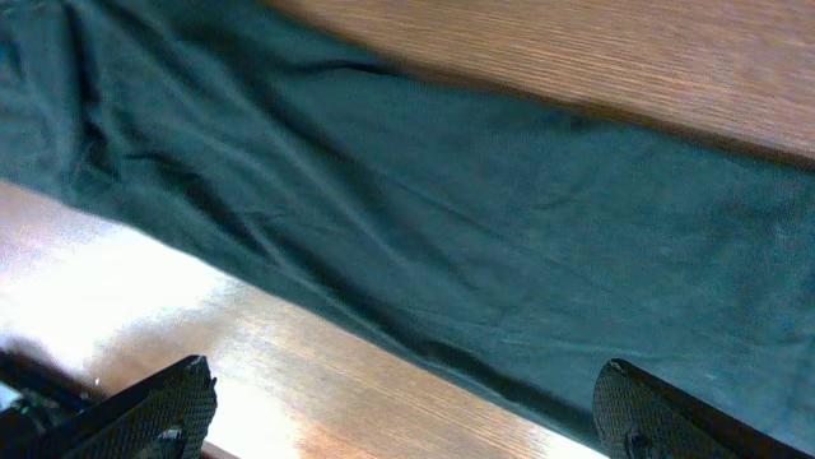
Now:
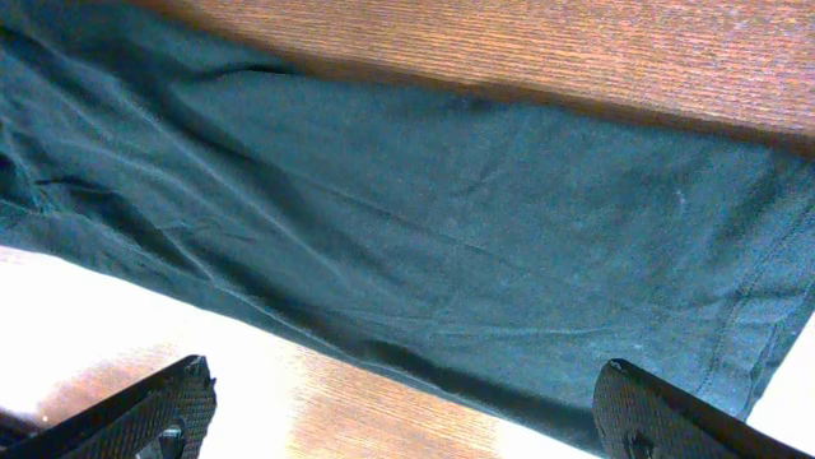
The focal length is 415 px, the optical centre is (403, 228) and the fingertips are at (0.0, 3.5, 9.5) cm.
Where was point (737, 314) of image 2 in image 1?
out of view
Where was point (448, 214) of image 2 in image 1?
[531, 226]
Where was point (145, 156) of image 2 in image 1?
[234, 141]
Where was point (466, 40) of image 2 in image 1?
[569, 58]
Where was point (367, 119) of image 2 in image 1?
[463, 126]
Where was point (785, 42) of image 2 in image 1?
out of view
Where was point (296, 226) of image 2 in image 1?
[375, 223]
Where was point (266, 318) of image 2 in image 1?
[332, 308]
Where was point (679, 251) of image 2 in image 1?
[770, 287]
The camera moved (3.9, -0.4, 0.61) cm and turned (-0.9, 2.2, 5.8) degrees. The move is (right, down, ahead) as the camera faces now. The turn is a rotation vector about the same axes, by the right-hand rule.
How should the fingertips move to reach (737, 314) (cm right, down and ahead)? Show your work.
In image 1: out of view, so can't triangulate
Depth ≈ 21.1 cm
Right of the camera ≈ 17.2 cm
Down from the camera ≈ 4.4 cm
From the fingertips = (right, down, depth) − fingertips = (17.2, 4.4, 21.1) − (0.0, 3.5, 9.5) = (17.2, 0.9, 11.6) cm
Would the fingertips close on that exact spot? no
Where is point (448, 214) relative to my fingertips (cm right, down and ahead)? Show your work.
In image 1: (531, 226)
Lens distortion: small
With the camera's turn undone = (531, 226) rotated by (0.9, -2.2, -5.8) degrees = (513, 208)
Shift in x = 513 − 448 = 65 px
Pixels from centre = 513 − 403 = 110 px
Depth = (focal length × move right − pixels from centre × move ahead) ÷ shift = (415 × 3.9 − 110 × 0.61) ÷ 65 = (1618.5 − 67.1) ÷ 65 = 1551.4 ÷ 65 = 23.9 cm
Right of the camera = (x − centre x) × depth ÷ focal length = (448 − 403) × 23.9 ÷ 415 = 2.6 cm
Down from the camera = (y − centre y) × depth ÷ focal length = (214 − 228) × 23.9 ÷ 415 = -0.8 cm
From the fingertips = (right, down, depth) − fingertips = (2.6, -0.8, 23.9) − (0.0, 3.5, 9.5) = (2.6, -4.3, 14.4) cm
Would the fingertips close on that exact spot? no
